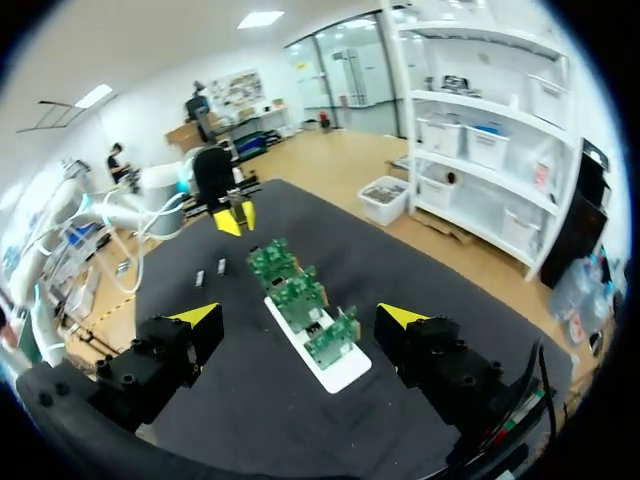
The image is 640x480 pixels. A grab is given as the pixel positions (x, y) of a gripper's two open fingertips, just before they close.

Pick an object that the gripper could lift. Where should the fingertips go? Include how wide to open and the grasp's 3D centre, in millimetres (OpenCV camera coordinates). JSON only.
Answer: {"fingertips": [[299, 356], [366, 317]], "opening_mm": 84, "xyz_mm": [29, 112, 204]}

